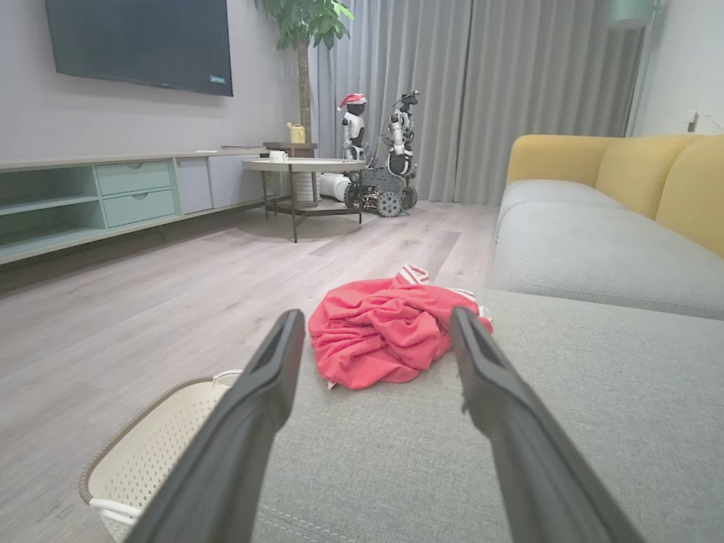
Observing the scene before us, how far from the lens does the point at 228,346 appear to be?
1.122 m

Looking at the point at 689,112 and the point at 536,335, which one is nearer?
the point at 536,335

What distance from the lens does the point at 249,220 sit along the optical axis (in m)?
2.822

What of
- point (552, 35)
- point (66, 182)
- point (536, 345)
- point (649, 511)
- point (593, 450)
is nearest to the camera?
point (649, 511)

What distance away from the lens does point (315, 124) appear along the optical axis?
414.5 centimetres

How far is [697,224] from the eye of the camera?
1139 millimetres

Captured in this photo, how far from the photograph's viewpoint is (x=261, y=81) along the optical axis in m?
3.139

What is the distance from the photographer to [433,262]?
1.946m

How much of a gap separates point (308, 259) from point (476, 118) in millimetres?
2587

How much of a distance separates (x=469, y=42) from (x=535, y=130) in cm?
102.7

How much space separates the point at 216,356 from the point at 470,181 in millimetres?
3332

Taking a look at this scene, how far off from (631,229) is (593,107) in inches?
111.55

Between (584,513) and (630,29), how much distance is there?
4223 millimetres

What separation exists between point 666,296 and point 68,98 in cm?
248.5

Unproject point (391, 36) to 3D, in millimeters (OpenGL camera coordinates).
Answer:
(286, 2307, -3673)

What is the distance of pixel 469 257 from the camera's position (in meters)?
2.043

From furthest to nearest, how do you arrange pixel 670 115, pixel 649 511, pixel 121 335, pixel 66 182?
1. pixel 670 115
2. pixel 66 182
3. pixel 121 335
4. pixel 649 511

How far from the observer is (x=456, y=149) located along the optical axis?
3.751 metres

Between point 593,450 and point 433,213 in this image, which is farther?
point 433,213

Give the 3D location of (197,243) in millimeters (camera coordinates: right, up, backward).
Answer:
(-963, 164, -2192)

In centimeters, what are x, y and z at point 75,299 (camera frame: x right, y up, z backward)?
(-110.3, -10.9, -142.3)

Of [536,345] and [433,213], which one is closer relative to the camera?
[536,345]

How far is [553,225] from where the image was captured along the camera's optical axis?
3.616ft
